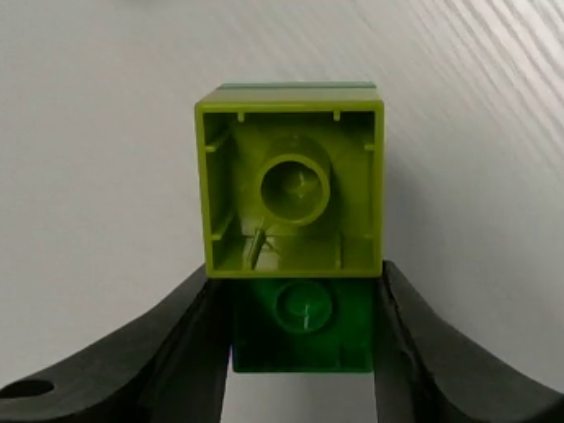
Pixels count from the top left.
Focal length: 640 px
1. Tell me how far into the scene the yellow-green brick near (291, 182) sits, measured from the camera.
11.6 cm
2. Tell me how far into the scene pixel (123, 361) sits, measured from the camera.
8.9 cm
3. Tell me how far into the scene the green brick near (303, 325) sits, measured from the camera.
13.2 cm
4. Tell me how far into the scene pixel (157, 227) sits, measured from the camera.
22.0 cm
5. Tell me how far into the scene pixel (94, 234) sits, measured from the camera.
22.8 cm
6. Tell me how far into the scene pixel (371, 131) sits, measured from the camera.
11.2 cm
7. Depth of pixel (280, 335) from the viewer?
13.6 cm
